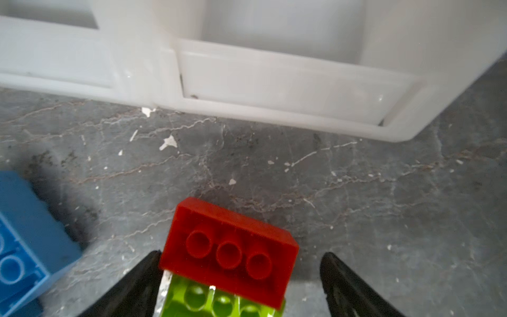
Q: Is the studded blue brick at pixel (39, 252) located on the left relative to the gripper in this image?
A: yes
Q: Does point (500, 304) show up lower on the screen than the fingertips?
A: yes
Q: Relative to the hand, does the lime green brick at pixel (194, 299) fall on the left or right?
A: left
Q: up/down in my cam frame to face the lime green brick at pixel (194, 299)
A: down
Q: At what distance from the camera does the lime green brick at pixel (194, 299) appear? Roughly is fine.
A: 0.10 m
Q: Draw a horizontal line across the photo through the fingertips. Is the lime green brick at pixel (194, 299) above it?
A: no
